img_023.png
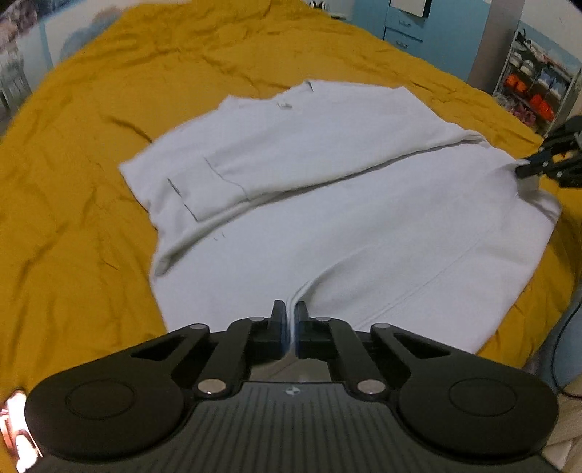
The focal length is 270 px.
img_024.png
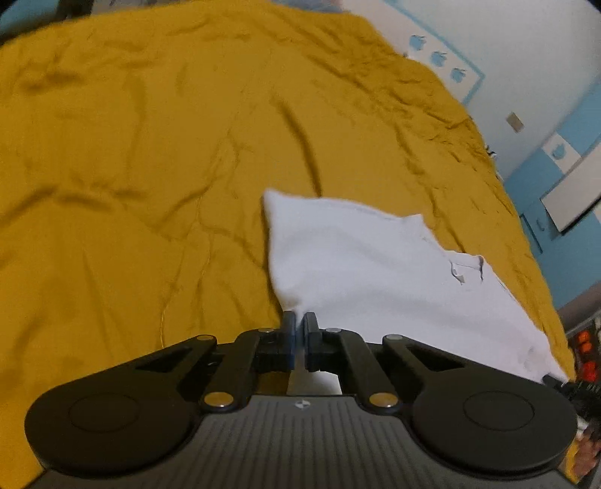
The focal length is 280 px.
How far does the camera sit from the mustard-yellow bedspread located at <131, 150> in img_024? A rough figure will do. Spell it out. twenty centimetres
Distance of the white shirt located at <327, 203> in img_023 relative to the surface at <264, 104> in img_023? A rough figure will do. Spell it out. twenty-five centimetres
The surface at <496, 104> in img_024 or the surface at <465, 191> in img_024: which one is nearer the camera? the surface at <465, 191> in img_024
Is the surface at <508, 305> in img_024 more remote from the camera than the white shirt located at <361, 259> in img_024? yes
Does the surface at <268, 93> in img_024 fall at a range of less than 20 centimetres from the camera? no
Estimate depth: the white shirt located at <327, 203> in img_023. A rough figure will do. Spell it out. twenty-two centimetres
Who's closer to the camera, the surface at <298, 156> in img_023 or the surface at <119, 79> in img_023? the surface at <298, 156> in img_023
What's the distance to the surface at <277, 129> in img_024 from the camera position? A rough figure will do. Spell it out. thirty-four centimetres
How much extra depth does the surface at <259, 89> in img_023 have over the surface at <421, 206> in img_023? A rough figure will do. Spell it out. twenty-three centimetres
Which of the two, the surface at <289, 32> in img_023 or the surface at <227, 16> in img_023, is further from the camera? the surface at <227, 16> in img_023
